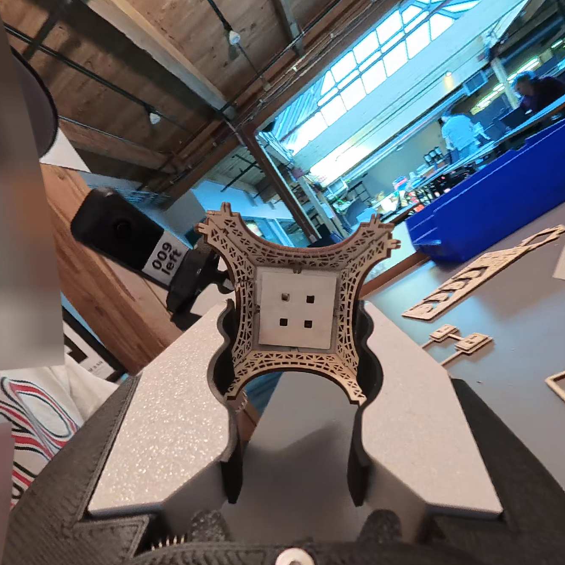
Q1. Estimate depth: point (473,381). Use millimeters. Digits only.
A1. 261

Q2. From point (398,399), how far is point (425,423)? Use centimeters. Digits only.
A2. 0.9

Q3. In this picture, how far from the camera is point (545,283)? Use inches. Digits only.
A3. 13.4

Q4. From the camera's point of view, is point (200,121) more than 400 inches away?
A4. No

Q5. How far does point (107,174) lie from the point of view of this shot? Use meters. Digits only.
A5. 4.893

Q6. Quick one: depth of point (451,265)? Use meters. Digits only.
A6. 0.612

